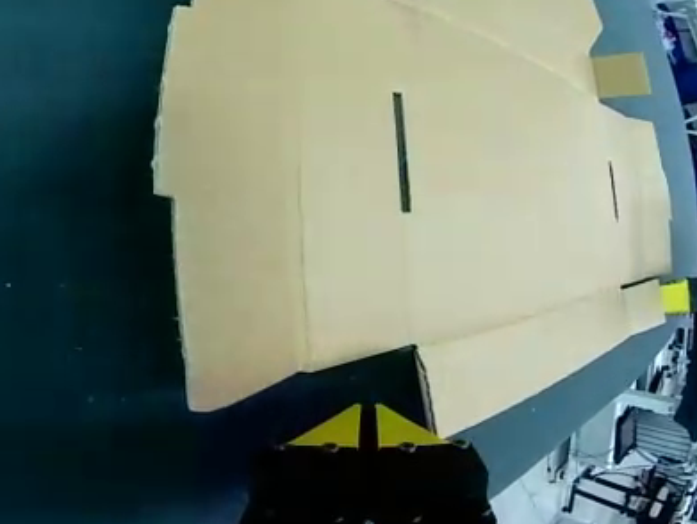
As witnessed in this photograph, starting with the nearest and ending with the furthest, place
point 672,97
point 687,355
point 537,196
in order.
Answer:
point 537,196 < point 672,97 < point 687,355

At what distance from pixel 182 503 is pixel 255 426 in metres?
0.04

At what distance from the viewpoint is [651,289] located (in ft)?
0.74

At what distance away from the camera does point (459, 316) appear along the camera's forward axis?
137 millimetres

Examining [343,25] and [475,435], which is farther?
[475,435]

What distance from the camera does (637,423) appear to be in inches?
52.28

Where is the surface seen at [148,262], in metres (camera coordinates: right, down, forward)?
(-0.052, 0.000, 0.089)

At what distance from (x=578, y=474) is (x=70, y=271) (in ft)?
7.50

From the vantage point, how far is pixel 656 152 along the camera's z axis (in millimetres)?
229

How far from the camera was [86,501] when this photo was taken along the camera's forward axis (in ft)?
0.24

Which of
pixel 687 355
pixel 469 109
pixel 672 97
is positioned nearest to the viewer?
pixel 469 109

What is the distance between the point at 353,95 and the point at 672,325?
46.5cm

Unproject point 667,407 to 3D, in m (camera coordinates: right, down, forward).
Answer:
(1.173, 0.537, 0.938)

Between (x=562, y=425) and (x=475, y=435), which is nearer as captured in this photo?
(x=475, y=435)

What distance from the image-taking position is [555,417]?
7.13 inches

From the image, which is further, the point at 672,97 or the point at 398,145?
the point at 672,97

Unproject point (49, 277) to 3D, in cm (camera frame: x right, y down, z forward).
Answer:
(-7.8, 0.3, 7.5)

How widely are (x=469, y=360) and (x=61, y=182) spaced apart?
149 millimetres

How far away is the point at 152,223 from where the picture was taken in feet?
0.29

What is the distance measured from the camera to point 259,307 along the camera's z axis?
0.10 m

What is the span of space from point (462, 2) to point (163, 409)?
0.20m

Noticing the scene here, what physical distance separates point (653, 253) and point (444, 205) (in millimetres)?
237

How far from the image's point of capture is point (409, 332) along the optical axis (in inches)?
4.96
